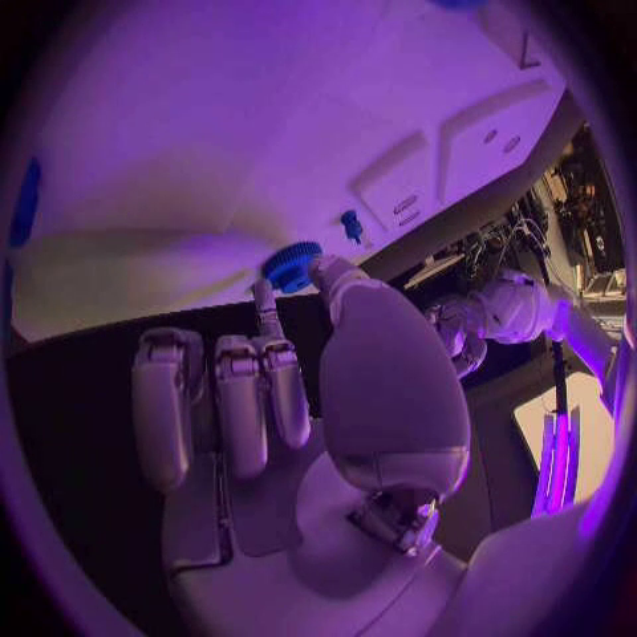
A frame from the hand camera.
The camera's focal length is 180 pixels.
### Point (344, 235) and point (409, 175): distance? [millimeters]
I get 78 mm.

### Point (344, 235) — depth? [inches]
Its depth is about 6.5 in.

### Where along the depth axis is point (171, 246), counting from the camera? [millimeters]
Depth: 76 mm.

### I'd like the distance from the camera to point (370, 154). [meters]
Looks like 0.080 m.

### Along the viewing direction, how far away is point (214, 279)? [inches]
Around 5.1 in.

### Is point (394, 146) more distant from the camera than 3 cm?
Yes

